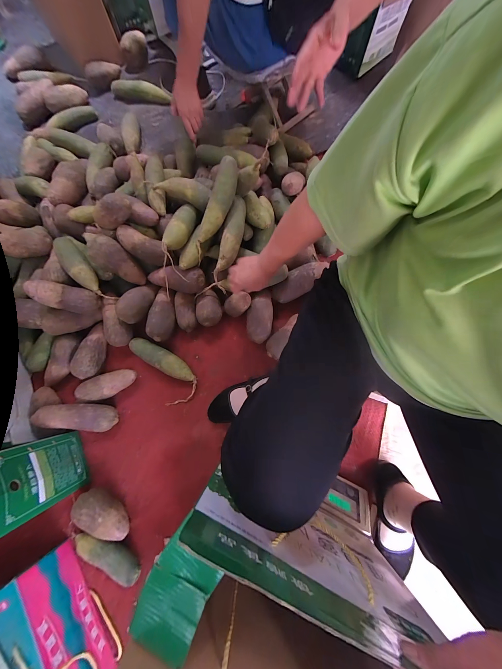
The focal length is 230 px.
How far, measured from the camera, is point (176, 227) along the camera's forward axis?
593 mm

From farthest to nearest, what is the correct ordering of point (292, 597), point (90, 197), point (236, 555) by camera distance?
point (90, 197) > point (236, 555) > point (292, 597)

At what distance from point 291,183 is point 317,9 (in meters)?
0.464

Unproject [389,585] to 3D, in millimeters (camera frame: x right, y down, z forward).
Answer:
(205, 372, 348)

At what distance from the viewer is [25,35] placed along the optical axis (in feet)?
3.593

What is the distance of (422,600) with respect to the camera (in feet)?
2.023

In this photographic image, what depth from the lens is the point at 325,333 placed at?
0.372m

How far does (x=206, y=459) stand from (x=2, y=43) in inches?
77.90

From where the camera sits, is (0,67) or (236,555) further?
(0,67)

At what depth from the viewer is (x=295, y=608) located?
18.9 cm

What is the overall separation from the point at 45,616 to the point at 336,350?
2.546 feet

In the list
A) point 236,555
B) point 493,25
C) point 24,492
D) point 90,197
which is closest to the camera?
point 493,25

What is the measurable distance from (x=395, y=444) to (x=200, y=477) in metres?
0.535

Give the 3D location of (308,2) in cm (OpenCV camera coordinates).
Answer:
(15.0, -87.4, 61.7)

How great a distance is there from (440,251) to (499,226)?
3.7cm

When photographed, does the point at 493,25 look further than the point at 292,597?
No

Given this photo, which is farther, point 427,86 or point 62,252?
point 62,252

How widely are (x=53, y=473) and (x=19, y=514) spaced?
0.104m

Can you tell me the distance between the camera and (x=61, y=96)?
0.908 metres

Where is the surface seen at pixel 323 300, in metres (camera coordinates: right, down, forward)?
(0.118, -0.055, 0.383)

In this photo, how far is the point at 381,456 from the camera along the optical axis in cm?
63.4

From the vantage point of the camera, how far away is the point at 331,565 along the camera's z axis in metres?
0.323

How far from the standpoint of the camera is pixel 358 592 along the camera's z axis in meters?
0.293
